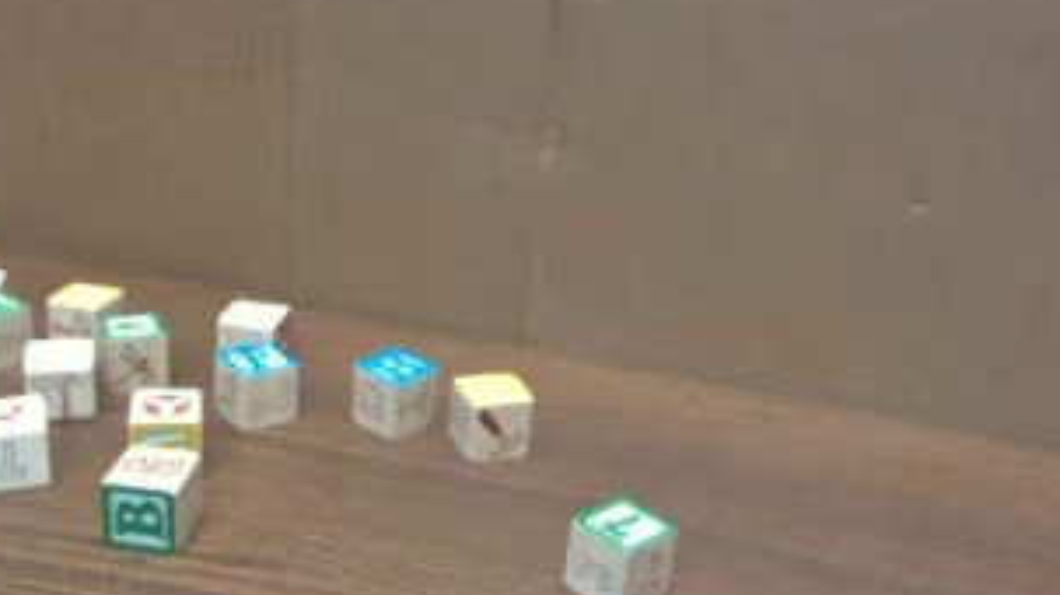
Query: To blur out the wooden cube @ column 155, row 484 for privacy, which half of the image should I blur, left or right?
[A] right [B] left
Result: B
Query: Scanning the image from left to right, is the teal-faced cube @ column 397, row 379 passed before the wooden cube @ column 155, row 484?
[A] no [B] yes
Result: A
